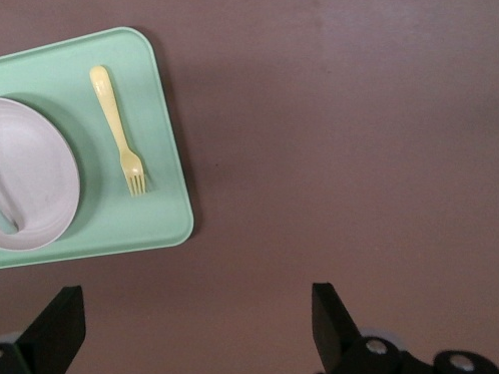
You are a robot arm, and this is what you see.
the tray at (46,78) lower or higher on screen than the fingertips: Higher.
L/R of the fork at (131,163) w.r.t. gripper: Left.
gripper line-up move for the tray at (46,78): 197 mm left, 107 mm up.
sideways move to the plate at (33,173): 228 mm left.
